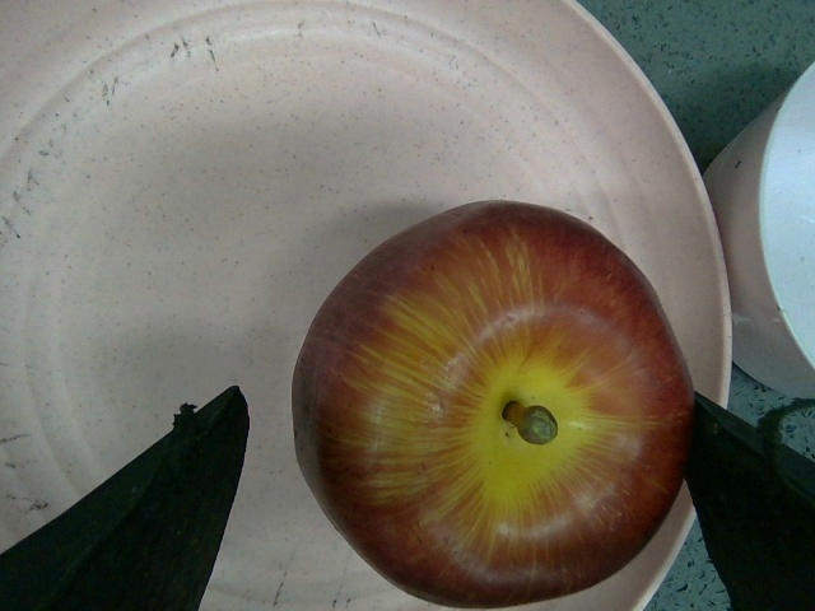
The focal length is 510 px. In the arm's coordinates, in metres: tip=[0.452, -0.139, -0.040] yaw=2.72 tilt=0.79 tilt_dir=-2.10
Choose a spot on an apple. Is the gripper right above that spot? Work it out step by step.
Apple: at (493, 391)
Where the gripper would land: (458, 405)
Gap right in the image ≈ 0.001 m
Gap up in the image ≈ 0.001 m
Image right, in the arm's axes = (cos(yaw), sin(yaw)) = (cos(2.72), sin(2.72)) = (-0.912, 0.409)
Image up, in the arm's axes = (-sin(yaw), cos(yaw)) = (-0.409, -0.912)
Move = gap right · image right + gap up · image up = 0.001 · (-0.912, 0.409) + 0.001 · (-0.409, -0.912) = (-0.001, -0.001) m
New position = tip + move = (0.452, -0.139) + (-0.001, -0.001) = (0.451, -0.140) m
Length of the move = √((-0.001)² + (-0.001)²) = 0.001 m
Lined up (within 0.02 m)? 0.001 < 0.02, so yes
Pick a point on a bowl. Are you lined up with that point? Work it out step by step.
Bowl: at (759, 181)
Where the gripper would land: (458, 405)
Gap right in the image ≈ 0.081 m
Gap up in the image ≈ 0.061 m
Image right, in the arm's axes = (cos(yaw), sin(yaw)) = (cos(2.72), sin(2.72)) = (-0.912, 0.409)
Image up, in the arm's axes = (-sin(yaw), cos(yaw)) = (-0.409, -0.912)
Move = gap right · image right + gap up · image up = 0.081 · (-0.912, 0.409) + 0.061 · (-0.409, -0.912) = (-0.099, -0.023) m
New position = tip + move = (0.452, -0.139) + (-0.099, -0.023) = (0.353, -0.162) m
Length of the move = √((-0.099)² + (-0.023)²) = 0.102 m
Lined up (within 0.02 m)? 0.102 ≥ 0.02, so no
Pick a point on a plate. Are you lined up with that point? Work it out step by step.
Plate: at (208, 155)
Where the gripper would land: (458, 405)
Gap right in the image ≈ -0.066 m
Gap up in the image ≈ 0.074 m
Image right, in the arm's axes = (cos(yaw), sin(yaw)) = (cos(2.72), sin(2.72)) = (-0.912, 0.409)
Image up, in the arm's axes = (-sin(yaw), cos(yaw)) = (-0.409, -0.912)
Move = gap right · image right + gap up · image up = -0.066 · (-0.912, 0.409) + 0.074 · (-0.409, -0.912) = (0.030, -0.094) m
New position = tip + move = (0.452, -0.139) + (0.030, -0.094) = (0.482, -0.233) m
Length of the move = √(0.030² + (-0.094)²) = 0.099 m
Lined up (within 0.02 m)? 0.099 ≥ 0.02, so no
